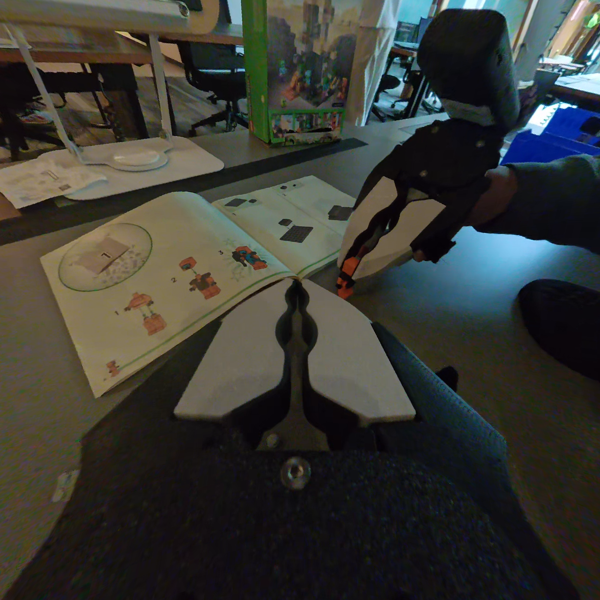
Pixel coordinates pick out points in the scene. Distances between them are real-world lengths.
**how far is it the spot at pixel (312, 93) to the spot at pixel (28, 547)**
It's about 65.2 cm.

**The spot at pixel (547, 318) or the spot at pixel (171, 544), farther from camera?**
The spot at pixel (547, 318), by depth.

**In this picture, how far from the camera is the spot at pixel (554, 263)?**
About 35.4 cm from the camera.

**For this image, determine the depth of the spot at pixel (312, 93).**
It's about 48.5 cm away.

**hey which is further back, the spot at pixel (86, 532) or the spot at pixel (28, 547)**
I'd go with the spot at pixel (28, 547).

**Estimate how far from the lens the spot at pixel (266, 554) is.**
4.0 cm, roughly.

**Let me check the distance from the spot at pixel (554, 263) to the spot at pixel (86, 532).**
Best guess: 51.0 cm.

